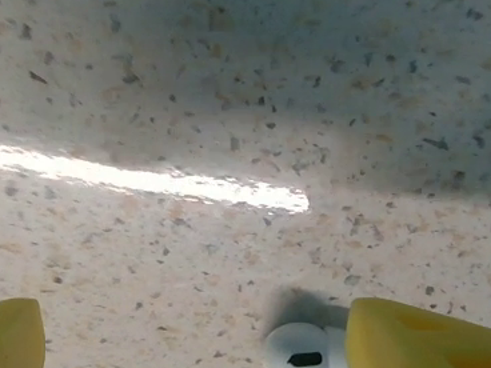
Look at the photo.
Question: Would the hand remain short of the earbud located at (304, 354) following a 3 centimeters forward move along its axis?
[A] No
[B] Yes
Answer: [A]

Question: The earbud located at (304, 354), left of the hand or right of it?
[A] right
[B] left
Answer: [A]

